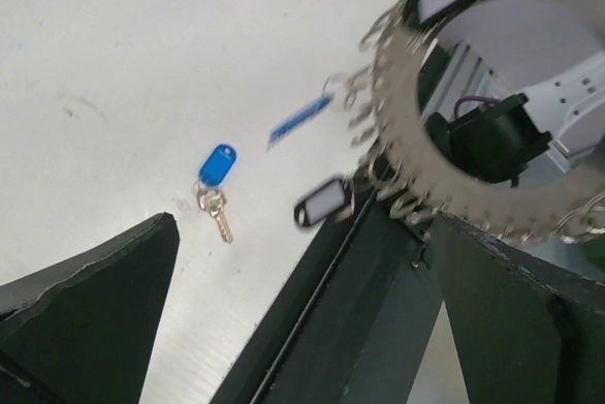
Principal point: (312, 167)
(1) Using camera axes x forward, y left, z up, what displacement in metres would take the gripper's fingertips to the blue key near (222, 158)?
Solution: 0.260, 0.079, 0.027
